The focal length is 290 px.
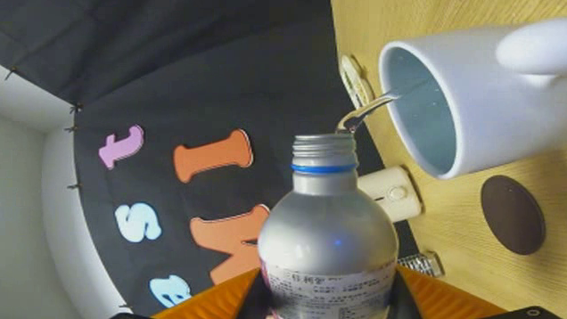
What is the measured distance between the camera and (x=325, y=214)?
10.6 centimetres

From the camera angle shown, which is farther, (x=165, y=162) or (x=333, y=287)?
(x=165, y=162)

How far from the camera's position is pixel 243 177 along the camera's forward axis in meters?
0.784

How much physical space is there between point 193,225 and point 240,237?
14.9 centimetres

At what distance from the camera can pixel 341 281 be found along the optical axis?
0.322 ft

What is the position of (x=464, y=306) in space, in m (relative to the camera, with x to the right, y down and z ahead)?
(0.065, 0.063, 0.079)

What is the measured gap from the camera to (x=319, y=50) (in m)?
0.741

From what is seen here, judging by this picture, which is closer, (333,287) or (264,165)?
(333,287)

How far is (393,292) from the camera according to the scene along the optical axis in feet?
0.378

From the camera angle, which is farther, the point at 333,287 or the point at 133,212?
the point at 133,212

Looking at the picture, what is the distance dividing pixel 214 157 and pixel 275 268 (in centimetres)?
72.0

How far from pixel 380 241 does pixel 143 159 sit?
88.5 cm

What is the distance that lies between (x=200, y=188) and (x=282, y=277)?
740mm

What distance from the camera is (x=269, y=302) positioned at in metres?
0.126

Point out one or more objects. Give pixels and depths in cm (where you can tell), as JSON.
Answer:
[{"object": "brown coaster", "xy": [513, 214]}, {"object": "bottle", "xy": [327, 255], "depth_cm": 9.9}, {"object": "white cup", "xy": [499, 103]}]

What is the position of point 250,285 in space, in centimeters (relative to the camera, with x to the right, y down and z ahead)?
(-1.6, 6.4, 11.8)

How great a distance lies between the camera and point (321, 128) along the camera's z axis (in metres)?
0.741

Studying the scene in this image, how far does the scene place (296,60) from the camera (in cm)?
75.5
